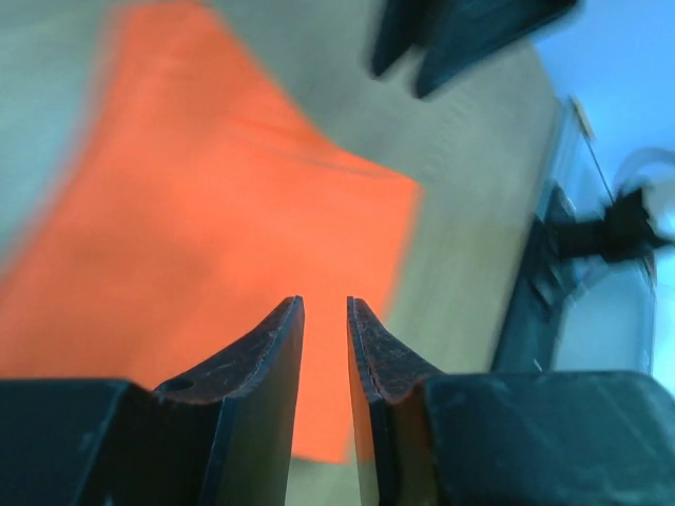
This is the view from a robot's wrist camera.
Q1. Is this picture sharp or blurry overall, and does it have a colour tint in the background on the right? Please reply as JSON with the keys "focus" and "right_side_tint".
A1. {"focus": "blurry", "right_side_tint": "blue"}

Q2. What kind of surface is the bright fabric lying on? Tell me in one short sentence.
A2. It is lying on a flat, greyish-green surface that looks like a tabletop.

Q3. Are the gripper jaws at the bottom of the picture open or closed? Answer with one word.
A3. Open

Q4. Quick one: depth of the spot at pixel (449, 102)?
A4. Somewhere near 17.9 inches.

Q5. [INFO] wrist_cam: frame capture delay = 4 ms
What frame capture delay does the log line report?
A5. 4 ms

